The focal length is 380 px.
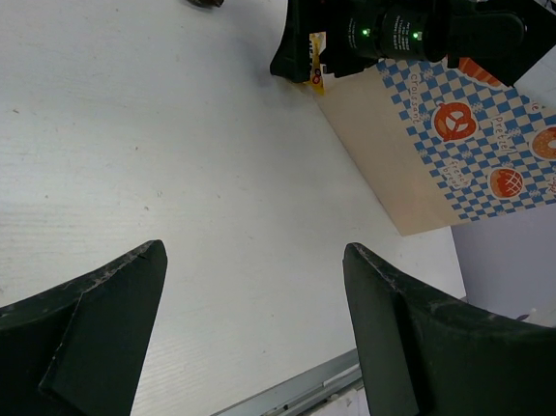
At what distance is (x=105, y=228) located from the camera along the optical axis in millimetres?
304

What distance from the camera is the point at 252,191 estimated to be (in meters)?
0.43

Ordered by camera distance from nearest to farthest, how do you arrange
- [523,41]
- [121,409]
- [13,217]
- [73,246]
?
[121,409] < [13,217] < [73,246] < [523,41]

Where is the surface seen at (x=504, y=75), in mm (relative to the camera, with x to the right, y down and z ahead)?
(194, -113, 327)

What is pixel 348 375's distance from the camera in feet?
1.56

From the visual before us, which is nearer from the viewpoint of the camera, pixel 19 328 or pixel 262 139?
pixel 19 328

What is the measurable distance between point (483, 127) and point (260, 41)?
0.30 m

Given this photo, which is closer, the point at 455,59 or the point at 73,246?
the point at 73,246

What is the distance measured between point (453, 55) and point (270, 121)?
0.22m

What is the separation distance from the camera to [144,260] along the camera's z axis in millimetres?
125

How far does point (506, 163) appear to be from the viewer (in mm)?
478

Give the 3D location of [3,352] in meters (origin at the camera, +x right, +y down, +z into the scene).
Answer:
(-0.044, 0.023, 0.059)

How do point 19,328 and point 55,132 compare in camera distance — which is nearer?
point 19,328

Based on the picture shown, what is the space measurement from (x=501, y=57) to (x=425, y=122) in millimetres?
170

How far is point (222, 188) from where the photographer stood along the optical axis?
1.307 ft

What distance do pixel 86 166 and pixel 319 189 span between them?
0.30 meters

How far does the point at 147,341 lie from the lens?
130 millimetres

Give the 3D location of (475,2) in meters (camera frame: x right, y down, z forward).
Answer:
(0.162, -0.170, 0.314)

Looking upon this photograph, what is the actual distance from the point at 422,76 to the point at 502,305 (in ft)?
1.88

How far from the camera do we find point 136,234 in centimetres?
32.2

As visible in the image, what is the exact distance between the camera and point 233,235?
1.294 feet

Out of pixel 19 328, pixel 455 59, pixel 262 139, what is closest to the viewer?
pixel 19 328

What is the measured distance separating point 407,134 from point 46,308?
1.639ft
